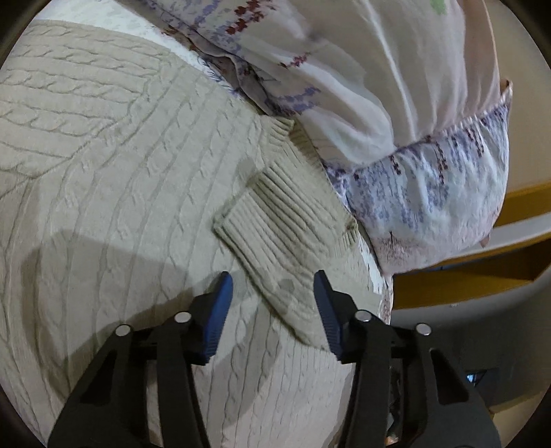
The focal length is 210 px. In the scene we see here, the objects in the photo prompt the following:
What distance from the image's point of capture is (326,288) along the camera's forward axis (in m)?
0.10

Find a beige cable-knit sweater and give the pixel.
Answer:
(113, 179)

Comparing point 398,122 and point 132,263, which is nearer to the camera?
point 132,263

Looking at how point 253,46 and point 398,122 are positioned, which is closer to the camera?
point 253,46

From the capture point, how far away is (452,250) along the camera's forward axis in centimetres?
38.2

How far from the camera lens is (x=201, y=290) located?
107mm

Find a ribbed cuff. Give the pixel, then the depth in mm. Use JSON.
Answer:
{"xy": [276, 220], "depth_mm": 166}

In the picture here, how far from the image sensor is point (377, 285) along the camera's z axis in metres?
0.46

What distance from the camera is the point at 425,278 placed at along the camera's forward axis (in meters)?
1.43

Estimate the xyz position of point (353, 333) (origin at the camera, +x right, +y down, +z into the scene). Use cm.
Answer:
(3.1, 4.3, 7.2)

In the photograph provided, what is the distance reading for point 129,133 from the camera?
8.1 centimetres

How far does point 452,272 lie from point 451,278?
0.05m

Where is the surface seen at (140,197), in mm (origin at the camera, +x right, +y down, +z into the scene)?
(-64, -13, 87)

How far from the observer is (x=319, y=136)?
0.19m

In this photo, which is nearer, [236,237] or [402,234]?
[236,237]

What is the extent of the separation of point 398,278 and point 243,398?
1.90 metres

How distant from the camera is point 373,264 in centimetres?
44.7

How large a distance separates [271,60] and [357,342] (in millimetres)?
193

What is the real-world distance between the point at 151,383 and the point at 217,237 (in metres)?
0.09
